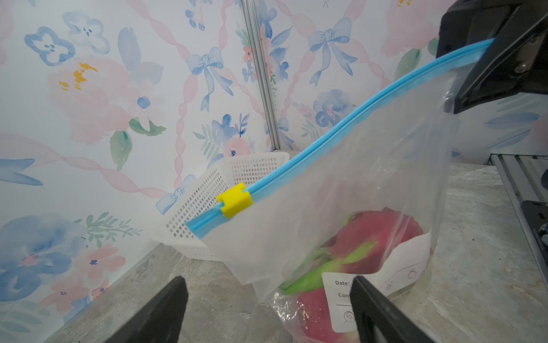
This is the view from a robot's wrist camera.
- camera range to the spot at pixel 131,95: 47 cm
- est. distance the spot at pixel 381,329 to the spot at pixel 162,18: 69 cm
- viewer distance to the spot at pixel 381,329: 7 cm
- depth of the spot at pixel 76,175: 40 cm
